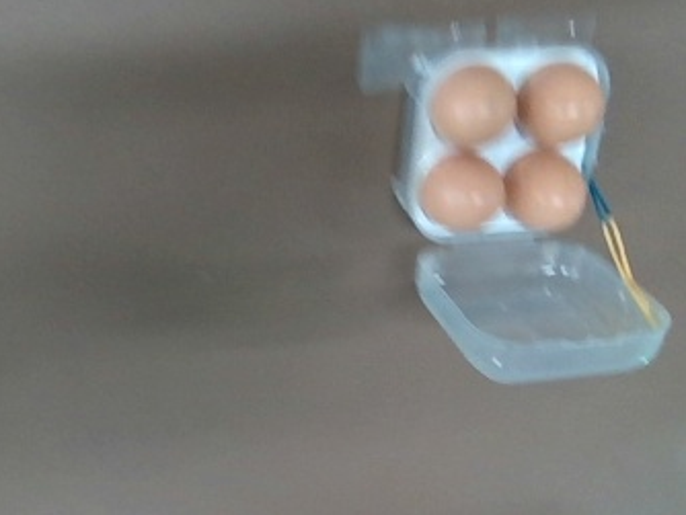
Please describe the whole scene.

A clear plastic container with a white insert sits open on a plain grey-brown surface, with four brown eggs inside in a two-by-two arrangement. A thin yellow and dark blue item lies along the right side, near the lid. The image is somewhat blurry, and the left side of the surface is empty.

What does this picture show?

It shows an open, clear plastic container holding four brown eggs on a plain grey-brown surface.

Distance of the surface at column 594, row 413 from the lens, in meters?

The camera is separated from the surface at column 594, row 413 by 0.591 m.

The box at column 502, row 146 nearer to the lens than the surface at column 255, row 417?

yes

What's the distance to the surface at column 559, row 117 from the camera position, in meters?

The range from the camera to the surface at column 559, row 117 is 0.416 m.

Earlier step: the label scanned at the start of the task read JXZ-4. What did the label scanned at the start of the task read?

JXZ-4

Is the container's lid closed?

No, the lid is open.

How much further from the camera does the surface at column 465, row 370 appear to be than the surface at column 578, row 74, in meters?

Compared with the surface at column 578, row 74, the surface at column 465, row 370 is farther from the lens by 0.118 m.

